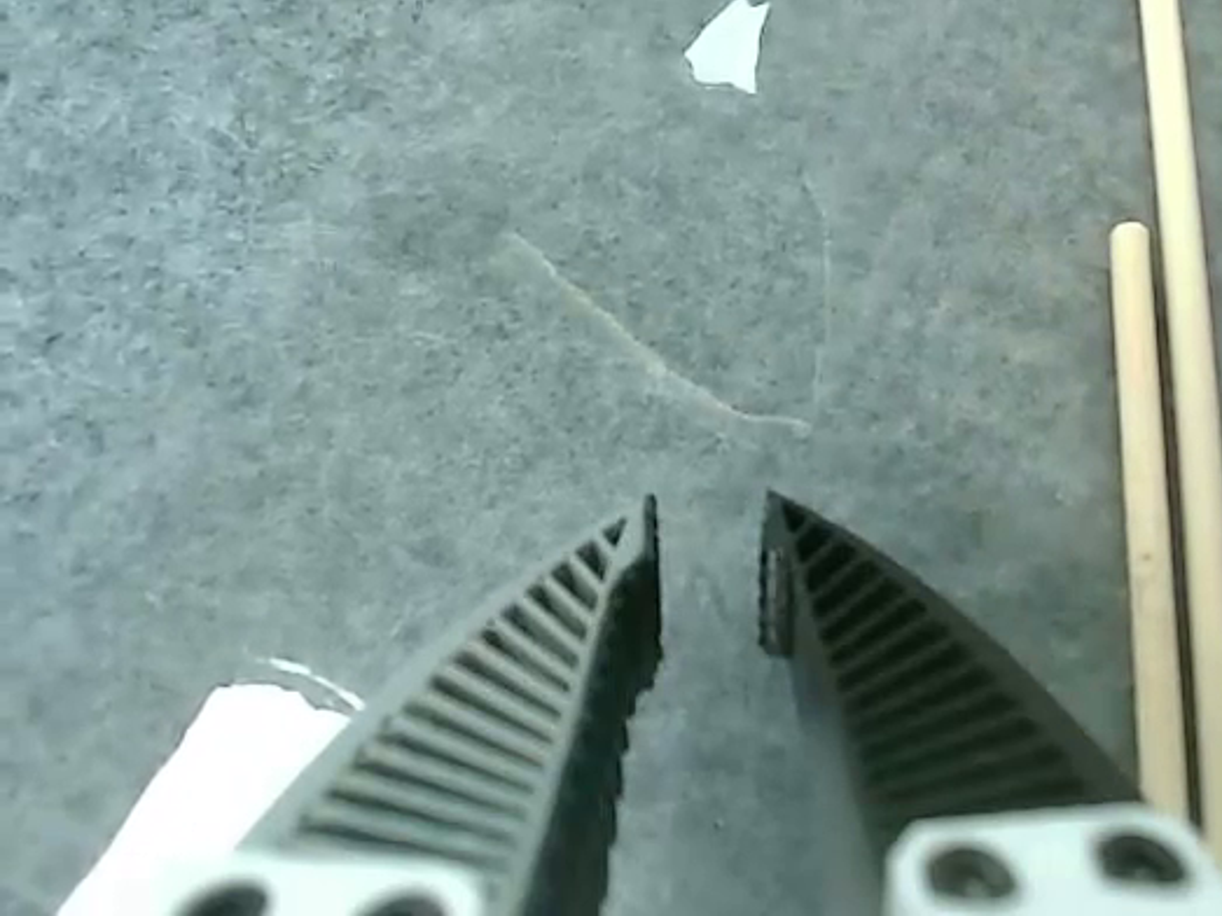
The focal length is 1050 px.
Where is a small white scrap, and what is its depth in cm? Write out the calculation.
Position in the image: (727, 40)
Opposite edges: (698, 33), (761, 43)
Apparent size = √((761 − 698)² + (43 − 33)²) = 64 px
Actual size ≈ 1.1 cm
Distance = focal length × actual size ÷ apparent size = 1050 × 1.1 ÷ 64 = 18.0 cm
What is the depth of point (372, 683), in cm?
15.2
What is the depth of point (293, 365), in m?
0.166
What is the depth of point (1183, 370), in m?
0.156
